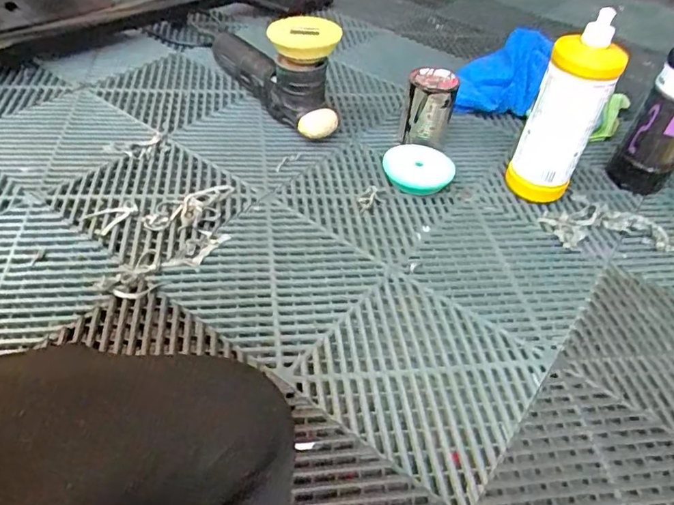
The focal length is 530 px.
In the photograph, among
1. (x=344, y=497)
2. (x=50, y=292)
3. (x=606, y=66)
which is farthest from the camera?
(x=606, y=66)

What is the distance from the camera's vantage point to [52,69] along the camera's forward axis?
0.871 metres

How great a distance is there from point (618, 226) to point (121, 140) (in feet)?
2.281

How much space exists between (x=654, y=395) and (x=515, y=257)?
210mm

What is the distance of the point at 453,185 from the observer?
0.746 m

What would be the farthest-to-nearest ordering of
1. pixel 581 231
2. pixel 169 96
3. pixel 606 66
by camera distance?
pixel 169 96
pixel 581 231
pixel 606 66

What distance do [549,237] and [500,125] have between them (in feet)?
0.922

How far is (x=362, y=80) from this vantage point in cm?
98.2

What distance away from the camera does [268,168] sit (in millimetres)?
744

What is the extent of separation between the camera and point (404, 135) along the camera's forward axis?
0.811 metres

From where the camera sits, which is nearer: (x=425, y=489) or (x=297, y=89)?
(x=425, y=489)

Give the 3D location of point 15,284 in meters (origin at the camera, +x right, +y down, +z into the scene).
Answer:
(-0.336, 0.034, 0.558)

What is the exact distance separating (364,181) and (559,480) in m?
0.452

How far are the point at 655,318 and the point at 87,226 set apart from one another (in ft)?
2.198

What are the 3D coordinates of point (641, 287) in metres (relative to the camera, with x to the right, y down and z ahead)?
(0.371, 0.043, 0.651)

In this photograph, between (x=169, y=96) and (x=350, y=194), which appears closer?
(x=350, y=194)

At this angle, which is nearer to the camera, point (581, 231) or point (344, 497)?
point (344, 497)

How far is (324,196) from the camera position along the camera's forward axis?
0.724m

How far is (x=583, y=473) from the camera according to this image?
1.539 feet

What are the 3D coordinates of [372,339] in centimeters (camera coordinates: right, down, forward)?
(3.7, 9.1, 56.0)

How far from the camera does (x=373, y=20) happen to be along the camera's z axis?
3.928 ft

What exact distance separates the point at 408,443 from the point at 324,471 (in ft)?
0.261

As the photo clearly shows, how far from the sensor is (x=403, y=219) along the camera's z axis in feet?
2.318
